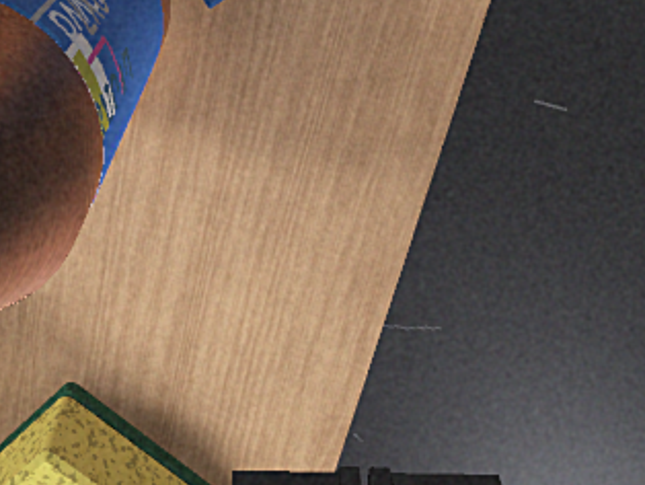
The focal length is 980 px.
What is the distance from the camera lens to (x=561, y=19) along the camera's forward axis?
0.237 meters

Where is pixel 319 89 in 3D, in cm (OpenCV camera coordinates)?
(-0.1, -3.8, 24.4)

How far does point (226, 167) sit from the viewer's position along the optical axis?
25.3 centimetres

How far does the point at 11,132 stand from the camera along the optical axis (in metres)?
0.127

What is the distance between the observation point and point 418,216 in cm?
26.1

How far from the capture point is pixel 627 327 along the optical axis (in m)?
0.279

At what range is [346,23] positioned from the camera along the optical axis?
23.6 cm

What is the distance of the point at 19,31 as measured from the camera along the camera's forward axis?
0.139m

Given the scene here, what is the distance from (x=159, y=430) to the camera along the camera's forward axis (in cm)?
29.4

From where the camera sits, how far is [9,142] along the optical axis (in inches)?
4.99
